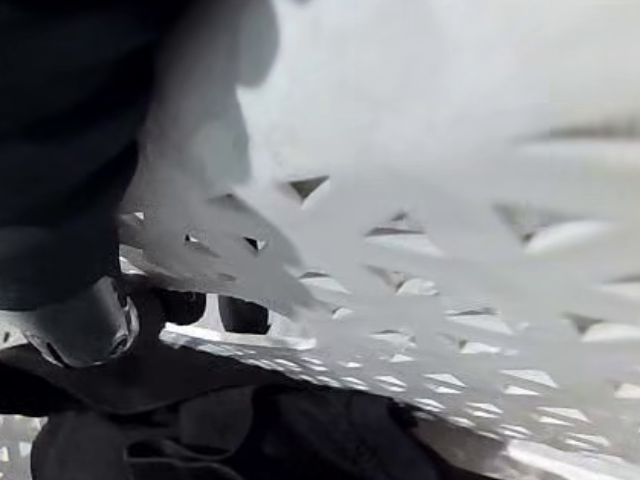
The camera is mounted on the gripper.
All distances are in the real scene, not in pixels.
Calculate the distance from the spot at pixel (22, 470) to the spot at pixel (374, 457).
~6.0 inches

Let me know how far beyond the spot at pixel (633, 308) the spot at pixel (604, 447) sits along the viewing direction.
Estimated 2.3 inches.

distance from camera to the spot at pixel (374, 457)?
Around 5.3 inches.

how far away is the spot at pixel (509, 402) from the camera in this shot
The depth is 4.3 inches.

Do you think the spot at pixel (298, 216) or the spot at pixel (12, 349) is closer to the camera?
I'd say the spot at pixel (298, 216).

